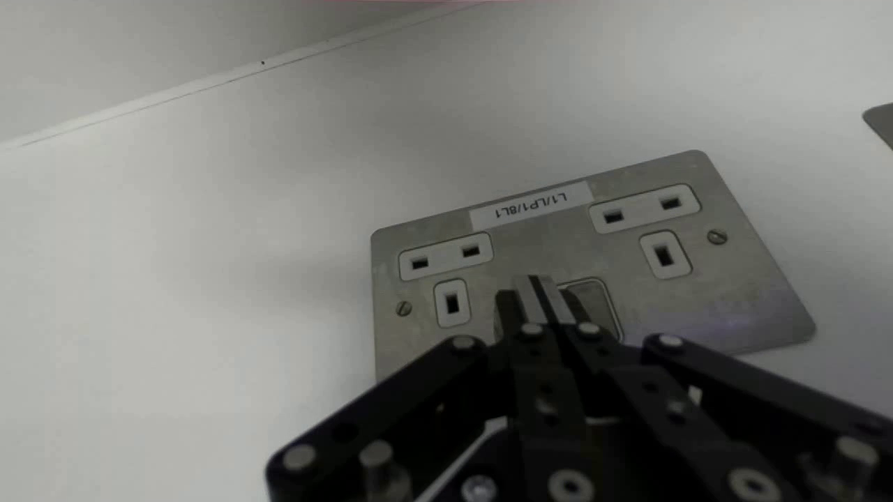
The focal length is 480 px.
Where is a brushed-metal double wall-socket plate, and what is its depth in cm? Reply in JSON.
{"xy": [545, 245], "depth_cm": 19.0}
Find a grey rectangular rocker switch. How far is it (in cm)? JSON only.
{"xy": [597, 301], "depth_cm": 17.2}
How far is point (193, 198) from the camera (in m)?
0.263
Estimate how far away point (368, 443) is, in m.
0.087
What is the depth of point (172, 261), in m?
0.240
